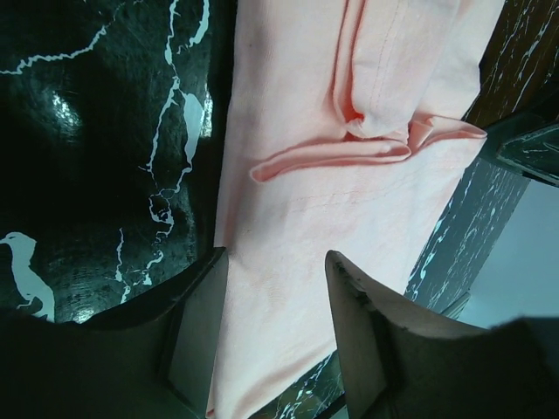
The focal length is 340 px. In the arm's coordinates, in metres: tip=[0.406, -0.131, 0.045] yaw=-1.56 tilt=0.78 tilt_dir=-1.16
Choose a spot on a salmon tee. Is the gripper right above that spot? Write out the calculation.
Salmon tee: at (349, 209)
Where the gripper would land: (256, 242)
Gap right in the image ≈ 0.064 m
Gap up in the image ≈ -0.007 m (measured in the arm's xy plane; from this camera angle, the point appears above the landing spot)
Image right, in the arm's axes = (cos(yaw), sin(yaw)) = (cos(-1.56), sin(-1.56)) = (0.011, -1.000)
Image up, in the arm's axes = (-sin(yaw), cos(yaw)) = (1.000, 0.011)
Move = gap right * image right + gap up * image up = 0.064 * (0.011, -1.000) + (-0.007) * (1.000, 0.011) = (-0.006, -0.064) m
Target = tip + move = (0.406, -0.131) + (-0.006, -0.064) = (0.400, -0.195) m
Distance to move = sqrt((-0.006)^2 + (-0.064)^2) = 0.064 m
Lined up (within 0.02 m)? 0.064 >= 0.02, so no
